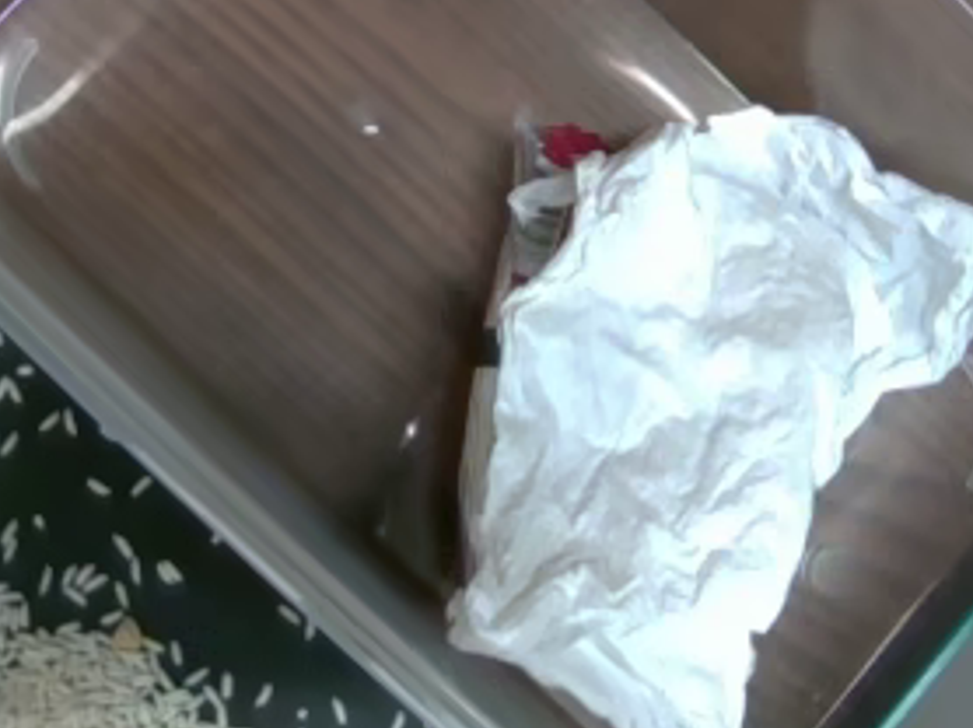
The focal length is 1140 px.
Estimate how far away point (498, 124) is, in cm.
31.0
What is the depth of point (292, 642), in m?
0.29
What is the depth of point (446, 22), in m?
0.31
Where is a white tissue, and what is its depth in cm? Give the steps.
Location: (764, 288)
Edge pixels: (500, 334), (814, 498)
Span in the image = sqrt((814 - 500)^2 + (498 - 334)^2) = 354 px
Physical span ≈ 7.9 cm
Depth = focal length * physical span / span in the image = 1140 * 7.9 / 354 = 25.4 cm
